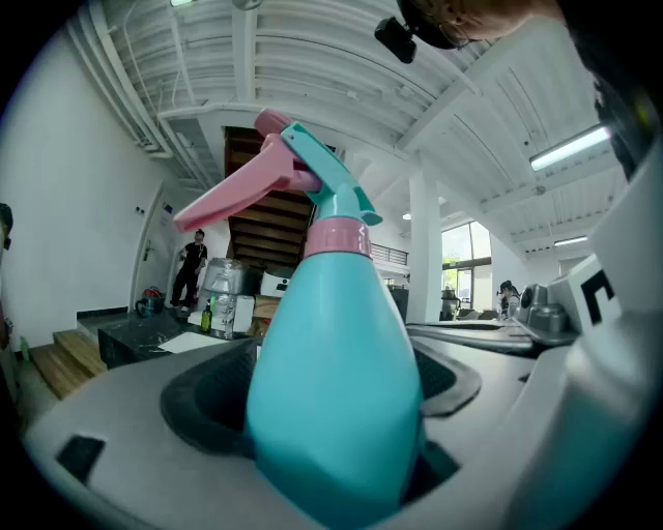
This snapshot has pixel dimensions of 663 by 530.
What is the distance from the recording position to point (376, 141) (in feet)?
4.239

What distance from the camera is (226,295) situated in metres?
1.654

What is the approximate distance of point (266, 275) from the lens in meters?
1.780

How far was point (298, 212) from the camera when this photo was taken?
7.041 ft

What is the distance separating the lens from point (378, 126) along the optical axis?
4.327 feet

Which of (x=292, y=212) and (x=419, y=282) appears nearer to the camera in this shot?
(x=419, y=282)

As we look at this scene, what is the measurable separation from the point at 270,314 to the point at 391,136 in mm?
2277

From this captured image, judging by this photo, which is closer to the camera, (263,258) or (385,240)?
(263,258)

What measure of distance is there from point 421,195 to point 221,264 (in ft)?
7.958

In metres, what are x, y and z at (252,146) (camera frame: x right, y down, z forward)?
(-0.939, -1.387, 1.459)

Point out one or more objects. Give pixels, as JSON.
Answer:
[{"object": "spray bottle", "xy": [337, 393]}]

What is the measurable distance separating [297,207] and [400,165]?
4.745ft

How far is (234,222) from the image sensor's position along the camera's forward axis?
2.246m

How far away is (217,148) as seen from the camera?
1411mm

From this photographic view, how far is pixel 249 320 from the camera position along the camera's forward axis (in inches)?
54.32

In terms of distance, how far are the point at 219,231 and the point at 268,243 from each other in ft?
5.368

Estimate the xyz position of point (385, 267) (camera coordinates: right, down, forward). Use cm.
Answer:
(268.1, 17.6, 755.2)

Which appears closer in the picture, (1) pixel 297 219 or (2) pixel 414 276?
(2) pixel 414 276
